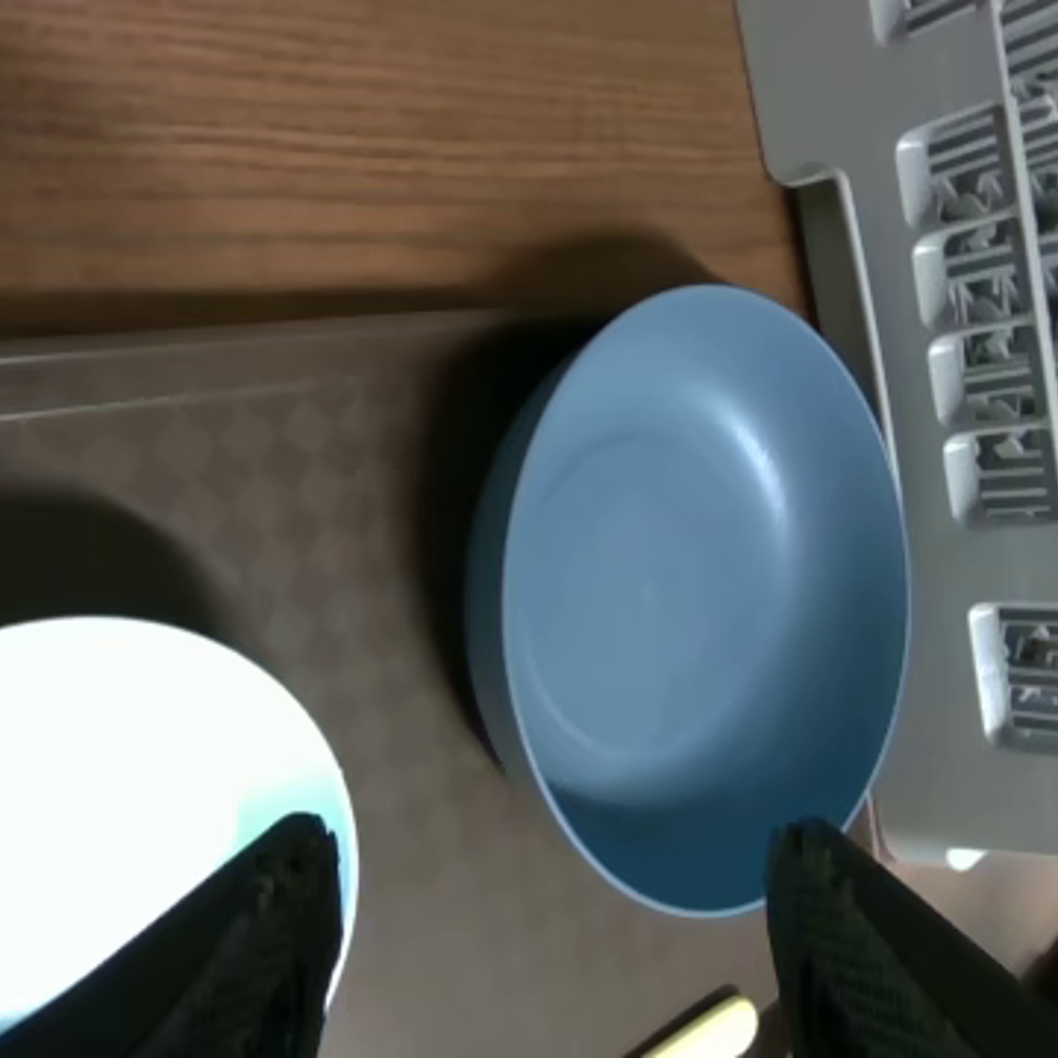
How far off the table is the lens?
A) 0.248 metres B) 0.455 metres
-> A) 0.248 metres
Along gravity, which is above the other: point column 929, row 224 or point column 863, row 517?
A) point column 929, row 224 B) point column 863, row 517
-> A) point column 929, row 224
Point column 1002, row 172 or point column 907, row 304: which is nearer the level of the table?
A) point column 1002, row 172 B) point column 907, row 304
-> B) point column 907, row 304
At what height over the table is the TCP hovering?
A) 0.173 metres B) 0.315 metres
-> A) 0.173 metres
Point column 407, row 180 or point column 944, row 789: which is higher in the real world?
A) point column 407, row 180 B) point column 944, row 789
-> B) point column 944, row 789
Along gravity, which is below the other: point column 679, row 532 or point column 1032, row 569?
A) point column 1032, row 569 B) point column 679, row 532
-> B) point column 679, row 532
